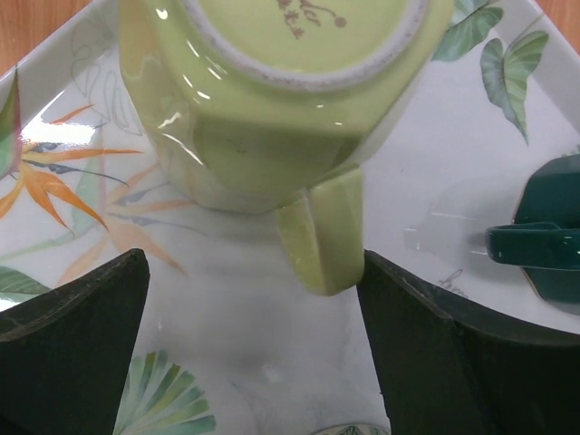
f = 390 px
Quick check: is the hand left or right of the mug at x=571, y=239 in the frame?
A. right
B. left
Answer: B.
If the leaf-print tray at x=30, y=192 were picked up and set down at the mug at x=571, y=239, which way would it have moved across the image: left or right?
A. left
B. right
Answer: B.
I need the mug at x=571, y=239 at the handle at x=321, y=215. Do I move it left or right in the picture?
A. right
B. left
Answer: B.
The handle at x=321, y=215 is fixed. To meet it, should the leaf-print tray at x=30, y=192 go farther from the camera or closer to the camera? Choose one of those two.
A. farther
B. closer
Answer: B.
